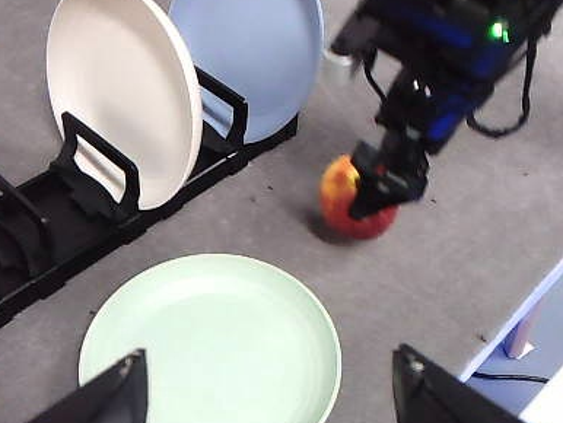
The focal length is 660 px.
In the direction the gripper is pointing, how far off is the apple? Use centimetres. About 42.4 cm.
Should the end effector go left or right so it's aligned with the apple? Right.
